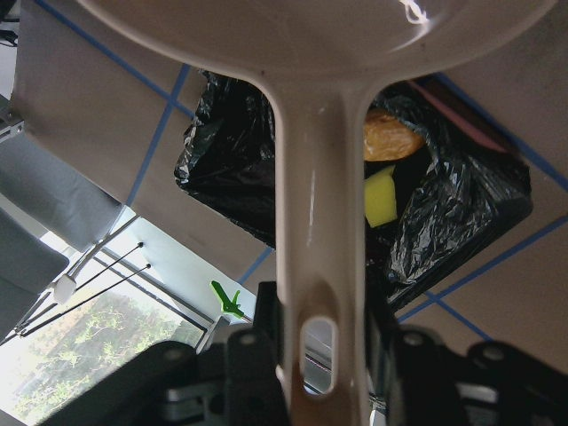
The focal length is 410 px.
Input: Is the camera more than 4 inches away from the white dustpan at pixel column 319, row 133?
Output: Yes.
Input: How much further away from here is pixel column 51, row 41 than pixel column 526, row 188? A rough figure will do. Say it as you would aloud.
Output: Seven inches.
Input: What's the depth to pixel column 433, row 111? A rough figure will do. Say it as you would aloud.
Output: Fifteen inches.
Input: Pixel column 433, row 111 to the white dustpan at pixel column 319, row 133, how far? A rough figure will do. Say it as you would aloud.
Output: Eleven inches.
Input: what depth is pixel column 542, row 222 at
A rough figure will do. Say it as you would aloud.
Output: Nineteen inches.
